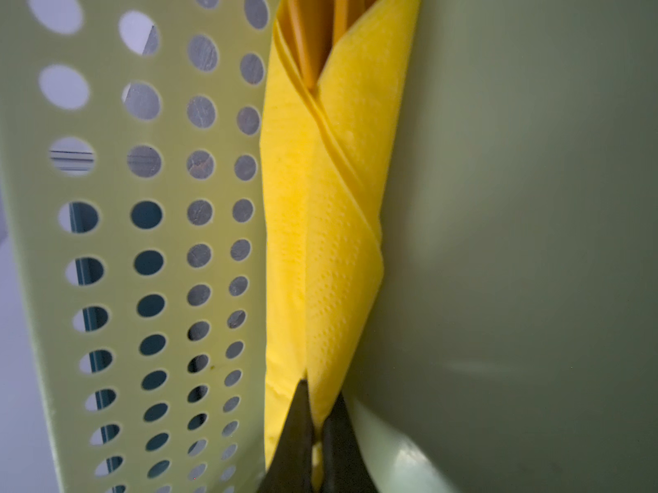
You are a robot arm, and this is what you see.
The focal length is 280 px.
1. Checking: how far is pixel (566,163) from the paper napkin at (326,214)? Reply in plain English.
About 5 cm.
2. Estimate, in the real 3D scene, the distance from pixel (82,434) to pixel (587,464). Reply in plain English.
My estimate is 14 cm.
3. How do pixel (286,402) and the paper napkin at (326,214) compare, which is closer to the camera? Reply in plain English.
Going with the paper napkin at (326,214).
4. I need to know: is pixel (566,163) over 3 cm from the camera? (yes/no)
yes
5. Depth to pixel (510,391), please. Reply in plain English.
Roughly 6 cm from the viewpoint.
